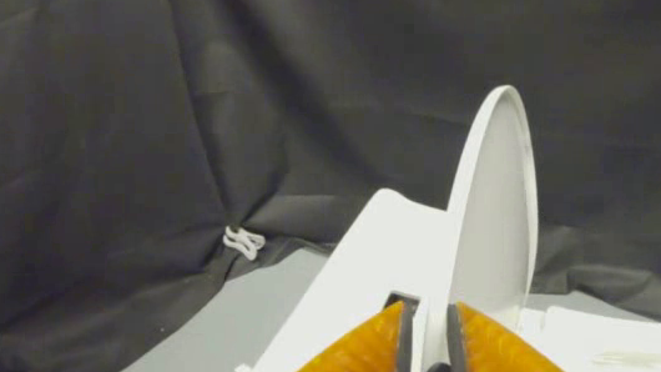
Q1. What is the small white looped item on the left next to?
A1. It's next to the black fabric.

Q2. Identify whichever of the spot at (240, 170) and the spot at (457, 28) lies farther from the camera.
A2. the spot at (240, 170)

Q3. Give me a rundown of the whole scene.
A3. Two orange gripper fingers with dark inner edges reach in from the bottom and close around the lower part of an upright, rounded white panel. Behind it are more white, smooth-looking parts and a grey surface. Black fabric hangs across the background, with a small white looped item in front of it on the left.

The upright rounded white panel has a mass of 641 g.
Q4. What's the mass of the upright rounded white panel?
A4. 641 g

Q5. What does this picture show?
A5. A gripper with orange fingers at the base of an upright white rounded panel, with black fabric draped behind.

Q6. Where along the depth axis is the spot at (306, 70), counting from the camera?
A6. 101.0cm

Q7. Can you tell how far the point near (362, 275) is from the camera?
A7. 41.0cm

